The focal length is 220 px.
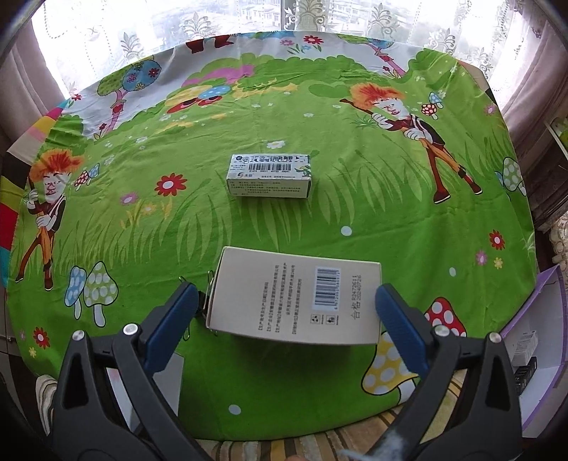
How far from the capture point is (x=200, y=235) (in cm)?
18.7

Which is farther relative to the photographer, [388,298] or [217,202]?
[217,202]

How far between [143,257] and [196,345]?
0.320ft

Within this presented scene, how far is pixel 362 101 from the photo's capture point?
295 millimetres

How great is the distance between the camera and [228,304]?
0.112 metres

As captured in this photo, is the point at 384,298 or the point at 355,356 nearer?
the point at 384,298

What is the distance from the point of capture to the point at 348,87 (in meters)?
0.314

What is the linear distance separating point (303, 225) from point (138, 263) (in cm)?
16.2

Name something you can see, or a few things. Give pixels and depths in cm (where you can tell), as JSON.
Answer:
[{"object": "open purple box", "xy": [543, 319]}, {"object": "barcode", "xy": [326, 289], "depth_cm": 11.6}, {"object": "small white-and-green box", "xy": [270, 175], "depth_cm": 18.4}, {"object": "striped towel", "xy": [320, 436]}, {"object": "black binder clip", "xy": [204, 301]}]

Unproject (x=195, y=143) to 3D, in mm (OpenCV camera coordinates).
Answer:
(-116, -97, 246)

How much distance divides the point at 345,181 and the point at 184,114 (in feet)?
0.850

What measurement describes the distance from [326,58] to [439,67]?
0.235 meters

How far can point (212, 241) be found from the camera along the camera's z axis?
0.606ft

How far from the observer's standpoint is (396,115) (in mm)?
283

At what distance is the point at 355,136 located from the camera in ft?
0.820

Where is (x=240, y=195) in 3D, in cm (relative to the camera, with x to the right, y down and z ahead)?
(-4.5, -2.4, 20.6)

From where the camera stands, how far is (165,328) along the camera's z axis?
0.071 m

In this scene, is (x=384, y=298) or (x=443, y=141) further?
(x=443, y=141)
